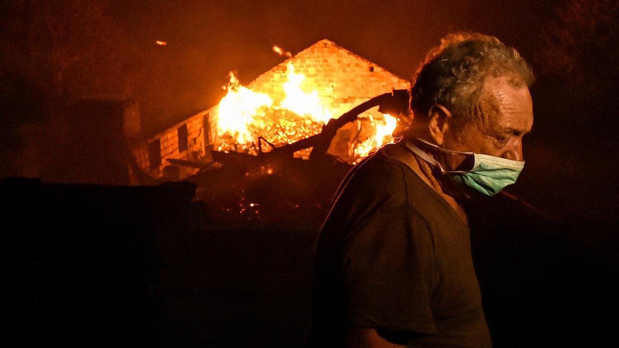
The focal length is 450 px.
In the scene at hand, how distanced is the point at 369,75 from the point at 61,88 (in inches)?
545

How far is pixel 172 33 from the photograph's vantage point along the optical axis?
107 ft

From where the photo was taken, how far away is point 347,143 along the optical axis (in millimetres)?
15356

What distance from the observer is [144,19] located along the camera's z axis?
3069 centimetres

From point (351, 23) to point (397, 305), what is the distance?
28748 millimetres

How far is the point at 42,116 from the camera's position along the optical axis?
16.4 m

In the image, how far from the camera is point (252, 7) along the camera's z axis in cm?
3145

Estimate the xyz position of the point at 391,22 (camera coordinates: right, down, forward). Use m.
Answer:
(5.04, -9.31, 27.71)

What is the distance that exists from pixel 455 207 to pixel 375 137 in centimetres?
1467

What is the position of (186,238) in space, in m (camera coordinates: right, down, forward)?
(-1.38, 0.72, 5.08)

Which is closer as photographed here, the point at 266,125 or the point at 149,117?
the point at 266,125

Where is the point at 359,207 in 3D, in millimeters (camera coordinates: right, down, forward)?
(195, 128, 1765)

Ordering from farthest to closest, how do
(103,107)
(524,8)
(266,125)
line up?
1. (524,8)
2. (266,125)
3. (103,107)

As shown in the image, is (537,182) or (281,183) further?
(537,182)

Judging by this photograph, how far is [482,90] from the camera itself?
1.96m

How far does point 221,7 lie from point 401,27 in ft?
44.7

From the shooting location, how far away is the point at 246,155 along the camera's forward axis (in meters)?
9.65

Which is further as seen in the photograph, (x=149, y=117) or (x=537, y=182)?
(x=149, y=117)

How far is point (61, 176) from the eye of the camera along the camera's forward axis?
1226 centimetres

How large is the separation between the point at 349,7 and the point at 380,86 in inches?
441

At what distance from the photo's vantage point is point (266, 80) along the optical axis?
66.6 feet

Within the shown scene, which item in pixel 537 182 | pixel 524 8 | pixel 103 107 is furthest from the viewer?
pixel 524 8

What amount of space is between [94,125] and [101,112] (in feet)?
1.14
